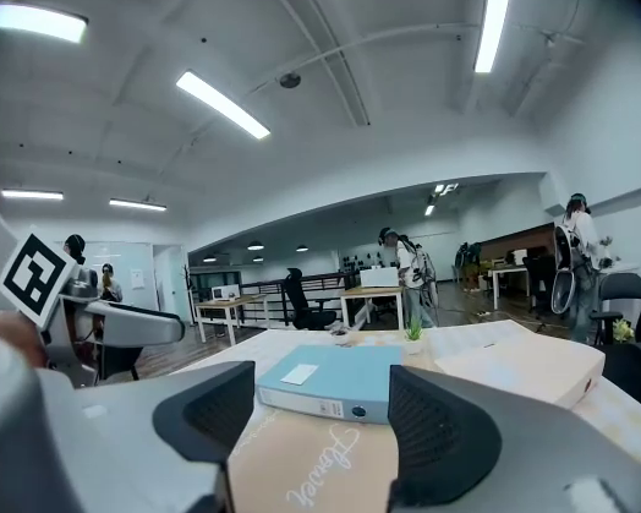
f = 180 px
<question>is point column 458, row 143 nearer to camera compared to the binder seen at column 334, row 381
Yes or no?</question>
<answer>no</answer>
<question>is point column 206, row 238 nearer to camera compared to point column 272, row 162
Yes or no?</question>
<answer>no</answer>
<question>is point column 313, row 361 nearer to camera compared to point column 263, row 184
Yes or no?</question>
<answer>yes</answer>
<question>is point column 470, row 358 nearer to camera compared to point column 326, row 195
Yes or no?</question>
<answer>yes</answer>
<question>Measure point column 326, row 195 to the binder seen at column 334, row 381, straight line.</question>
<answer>about 2.90 m</answer>
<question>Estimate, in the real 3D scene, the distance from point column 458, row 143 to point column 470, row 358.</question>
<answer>about 3.07 m</answer>
